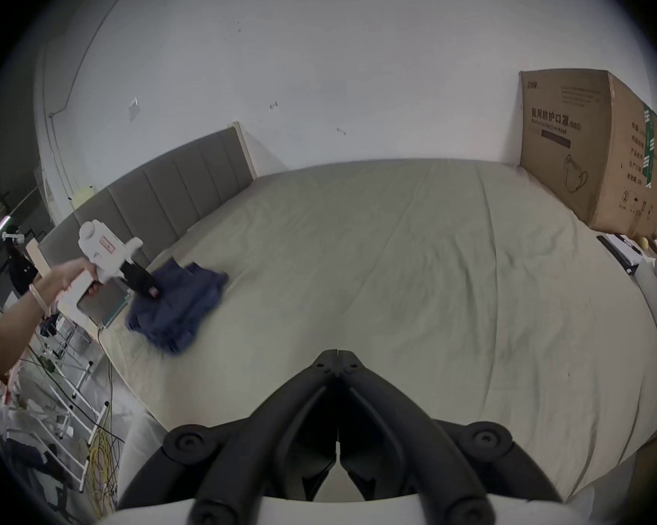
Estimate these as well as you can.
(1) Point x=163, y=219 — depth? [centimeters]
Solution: Looks like 67.5 centimeters.
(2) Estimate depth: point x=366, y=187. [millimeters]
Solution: Roughly 690 millimeters.
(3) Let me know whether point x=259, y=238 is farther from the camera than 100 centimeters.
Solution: nope
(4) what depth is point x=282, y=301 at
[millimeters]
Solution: About 363 millimeters from the camera.
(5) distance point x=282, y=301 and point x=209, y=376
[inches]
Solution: Straight line: 6.9 inches.
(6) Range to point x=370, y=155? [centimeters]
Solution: Around 98.1 centimeters.
